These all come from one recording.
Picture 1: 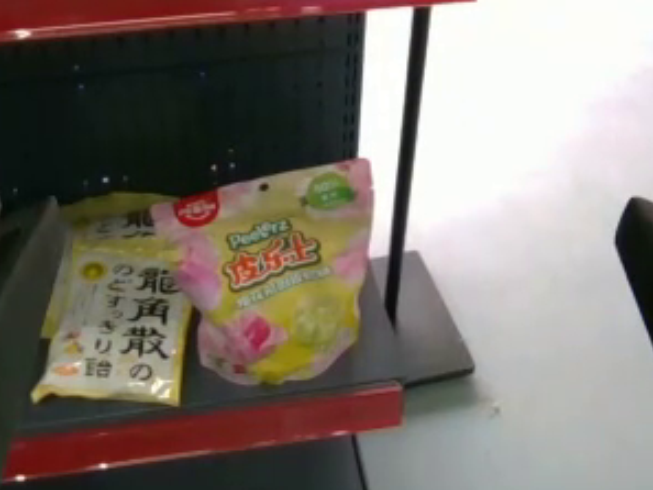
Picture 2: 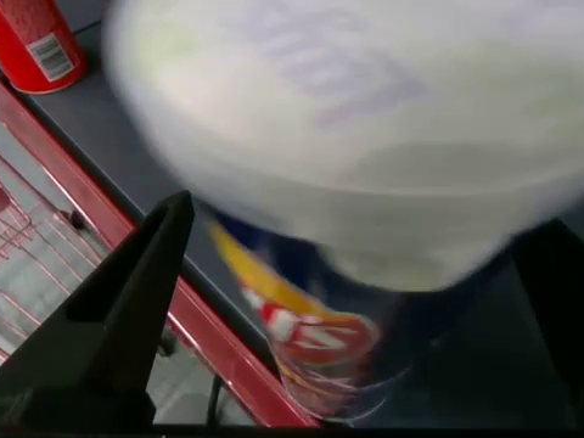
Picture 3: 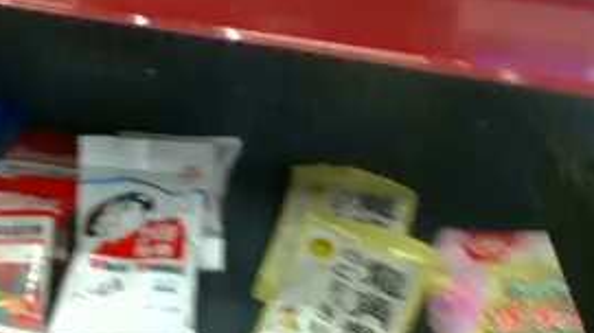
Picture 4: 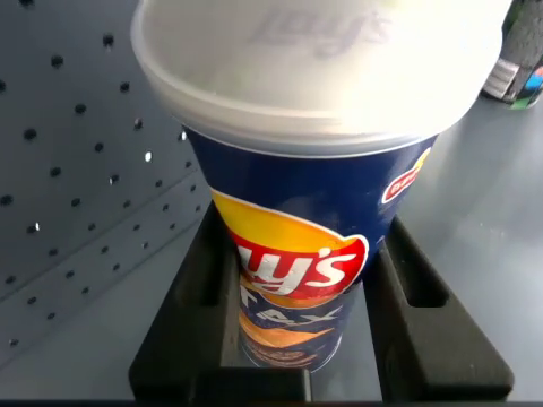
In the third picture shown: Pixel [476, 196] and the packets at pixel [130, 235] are 39 cm apart.
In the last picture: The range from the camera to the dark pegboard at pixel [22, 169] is 18 cm.
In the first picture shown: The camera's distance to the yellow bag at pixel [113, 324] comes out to 67 cm.
